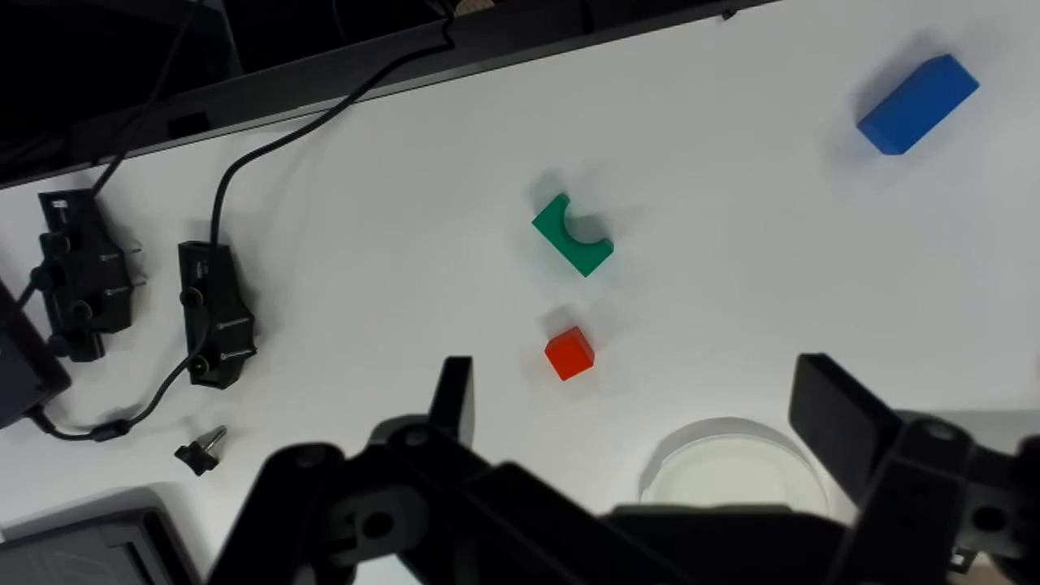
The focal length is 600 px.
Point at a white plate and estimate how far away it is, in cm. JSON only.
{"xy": [735, 475], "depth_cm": 49.9}
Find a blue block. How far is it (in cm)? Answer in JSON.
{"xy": [918, 105], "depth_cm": 38.8}
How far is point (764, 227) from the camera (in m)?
0.446
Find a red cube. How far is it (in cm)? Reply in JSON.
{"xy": [569, 354], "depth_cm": 47.4}
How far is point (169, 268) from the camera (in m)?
0.545
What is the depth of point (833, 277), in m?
0.446
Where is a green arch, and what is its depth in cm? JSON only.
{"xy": [565, 243], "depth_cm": 45.4}
